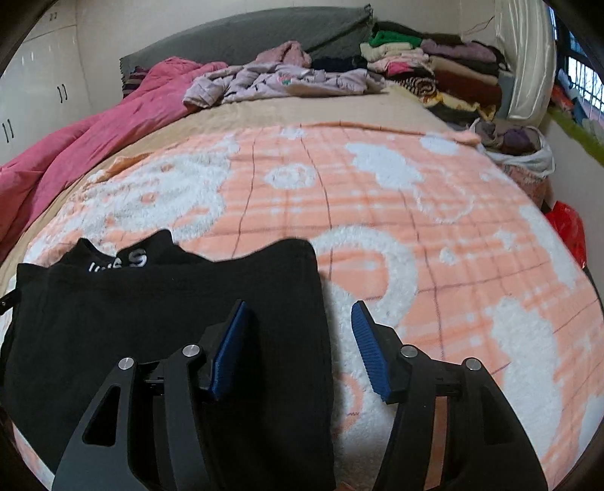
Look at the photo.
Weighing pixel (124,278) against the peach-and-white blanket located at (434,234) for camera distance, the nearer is pixel (124,278).
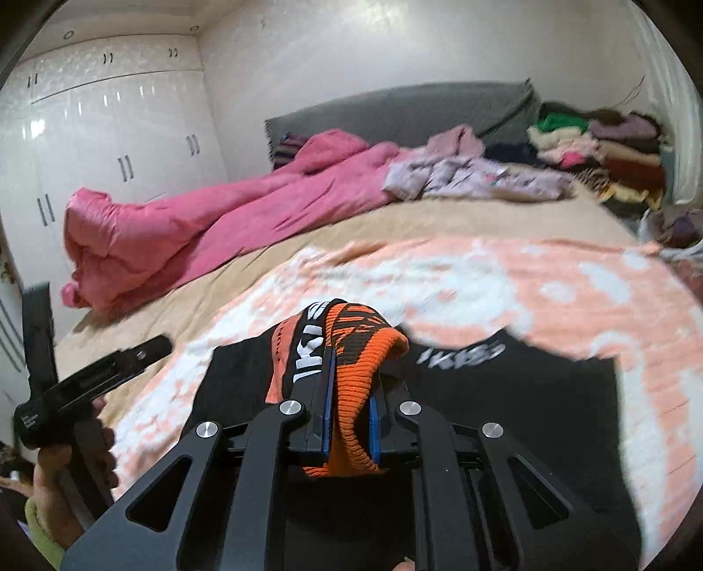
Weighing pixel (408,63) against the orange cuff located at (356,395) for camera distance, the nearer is the orange cuff located at (356,395).
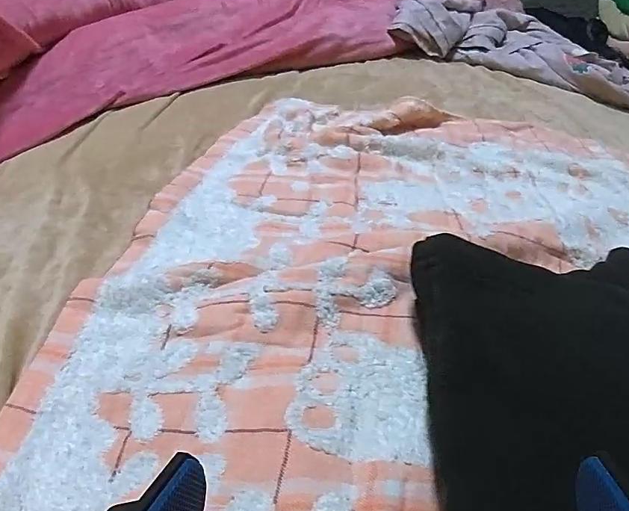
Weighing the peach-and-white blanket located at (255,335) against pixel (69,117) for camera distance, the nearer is the peach-and-white blanket located at (255,335).
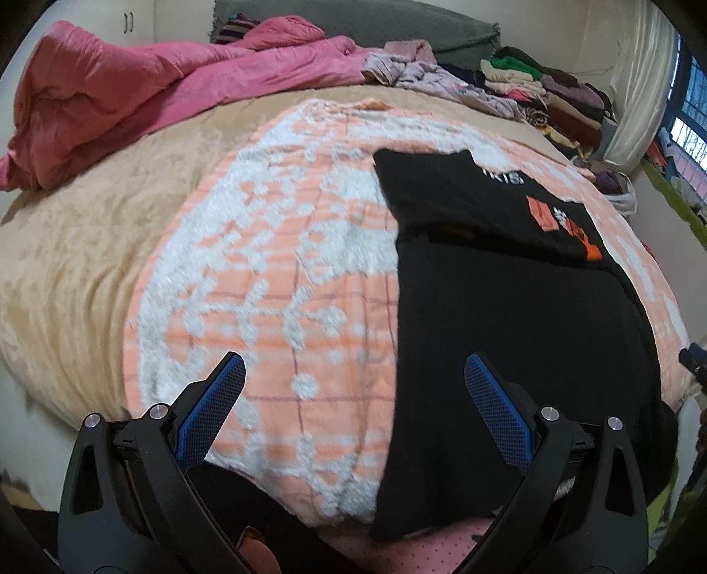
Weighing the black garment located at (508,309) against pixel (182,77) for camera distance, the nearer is the black garment located at (508,309).
